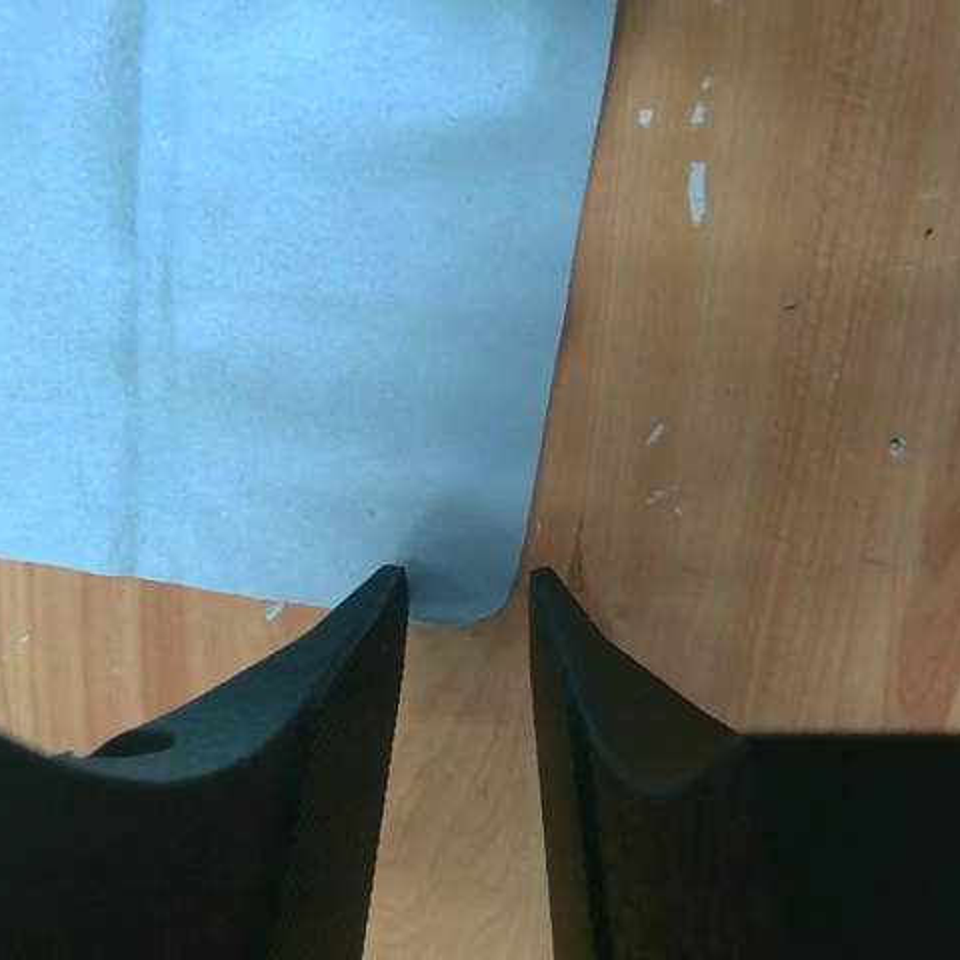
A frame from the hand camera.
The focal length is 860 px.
is the cloth at 157,281 more right than the gripper fingers
(yes/no)
Answer:
no
What is the remaining forward travel for the fingers to reach the cloth at 157,281 in cm? Round it. Digits only.
Answer:
3
